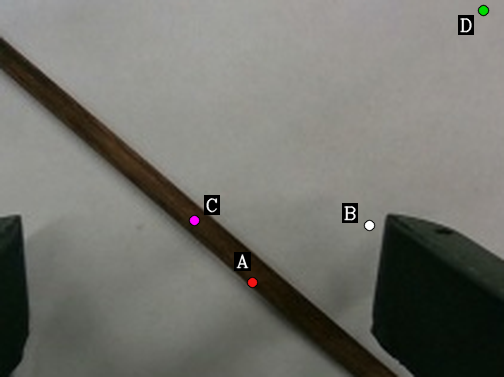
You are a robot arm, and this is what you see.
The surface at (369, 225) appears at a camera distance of 5 in.
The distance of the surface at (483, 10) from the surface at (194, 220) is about 3 in.
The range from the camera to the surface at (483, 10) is 5 in.
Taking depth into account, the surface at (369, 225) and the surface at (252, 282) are 1 in apart.
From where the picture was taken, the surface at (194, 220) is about 4 in away.
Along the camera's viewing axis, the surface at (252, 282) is 4 in out.
